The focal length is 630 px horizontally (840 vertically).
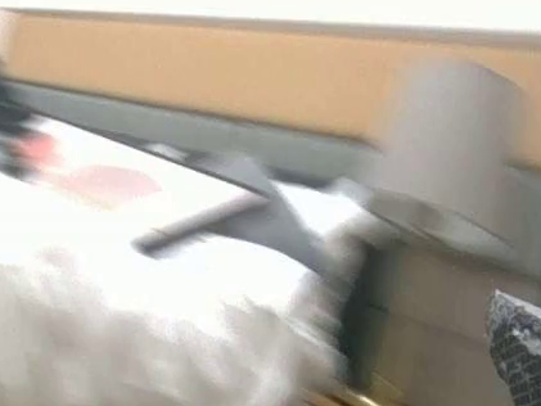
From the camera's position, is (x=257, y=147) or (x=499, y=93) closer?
(x=499, y=93)

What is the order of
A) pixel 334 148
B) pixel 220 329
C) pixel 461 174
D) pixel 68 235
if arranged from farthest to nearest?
pixel 334 148
pixel 461 174
pixel 220 329
pixel 68 235

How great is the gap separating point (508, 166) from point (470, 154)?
0.566 ft

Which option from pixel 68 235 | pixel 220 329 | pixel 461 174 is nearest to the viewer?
pixel 68 235

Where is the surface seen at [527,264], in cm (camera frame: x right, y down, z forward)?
(54.9, 10.6, 148.0)

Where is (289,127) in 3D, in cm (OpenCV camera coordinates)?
(4.5, -15.7, 187.1)

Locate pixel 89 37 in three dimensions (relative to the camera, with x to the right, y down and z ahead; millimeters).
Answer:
(-643, -437, 2210)

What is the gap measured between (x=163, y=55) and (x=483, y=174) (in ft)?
3.539

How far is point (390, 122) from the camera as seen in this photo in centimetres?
146.7

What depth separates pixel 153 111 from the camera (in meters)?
2.039

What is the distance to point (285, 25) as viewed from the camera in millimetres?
1949

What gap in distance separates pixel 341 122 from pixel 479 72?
1.410 ft

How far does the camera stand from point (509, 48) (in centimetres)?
160.6

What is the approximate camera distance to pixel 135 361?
34.07 inches

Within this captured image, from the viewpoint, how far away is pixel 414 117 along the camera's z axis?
1434 mm

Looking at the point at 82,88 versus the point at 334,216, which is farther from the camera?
the point at 82,88

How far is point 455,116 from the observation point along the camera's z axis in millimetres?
1427

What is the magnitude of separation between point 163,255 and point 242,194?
23.0 centimetres

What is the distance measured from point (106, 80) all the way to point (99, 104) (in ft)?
0.218

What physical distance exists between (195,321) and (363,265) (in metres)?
0.712

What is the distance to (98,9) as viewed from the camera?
231.7cm

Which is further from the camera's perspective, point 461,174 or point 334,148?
point 334,148

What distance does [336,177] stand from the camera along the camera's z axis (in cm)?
178.3
